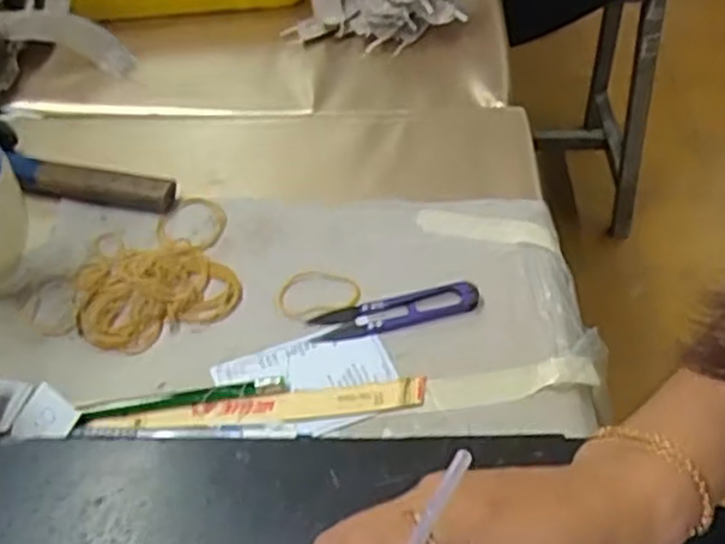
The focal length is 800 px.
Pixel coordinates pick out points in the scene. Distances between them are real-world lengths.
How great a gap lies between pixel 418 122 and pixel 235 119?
0.141 metres

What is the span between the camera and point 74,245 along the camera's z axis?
0.514m

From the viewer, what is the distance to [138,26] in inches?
26.58

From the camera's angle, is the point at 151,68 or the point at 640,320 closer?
the point at 151,68

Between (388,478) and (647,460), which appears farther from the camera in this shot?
(388,478)

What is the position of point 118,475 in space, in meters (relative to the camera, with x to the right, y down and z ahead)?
(-0.110, 0.091, 0.359)

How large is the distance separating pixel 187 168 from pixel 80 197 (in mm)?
74

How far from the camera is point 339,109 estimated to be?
2.047ft

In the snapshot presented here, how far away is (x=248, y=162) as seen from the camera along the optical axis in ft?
1.900

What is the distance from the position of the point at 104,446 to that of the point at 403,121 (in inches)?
13.32

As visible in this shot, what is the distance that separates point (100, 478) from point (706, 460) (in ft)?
0.832

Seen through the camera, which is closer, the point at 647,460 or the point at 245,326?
the point at 647,460

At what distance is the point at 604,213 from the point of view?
1.559 m

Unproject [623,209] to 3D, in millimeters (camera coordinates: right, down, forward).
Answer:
(470, -113, 1452)

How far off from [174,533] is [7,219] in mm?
220

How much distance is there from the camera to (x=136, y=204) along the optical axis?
1.751 feet

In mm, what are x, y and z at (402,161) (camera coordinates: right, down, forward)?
(29, -80, 580)

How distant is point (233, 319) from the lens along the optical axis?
47.5 centimetres

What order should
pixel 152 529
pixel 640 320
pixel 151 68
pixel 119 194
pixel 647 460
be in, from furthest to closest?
1. pixel 640 320
2. pixel 151 68
3. pixel 119 194
4. pixel 152 529
5. pixel 647 460

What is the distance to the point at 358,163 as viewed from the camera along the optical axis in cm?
58.0

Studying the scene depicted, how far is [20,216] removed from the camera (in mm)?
460

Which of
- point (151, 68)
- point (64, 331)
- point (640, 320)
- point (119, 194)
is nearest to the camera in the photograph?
point (64, 331)

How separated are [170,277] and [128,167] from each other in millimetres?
103
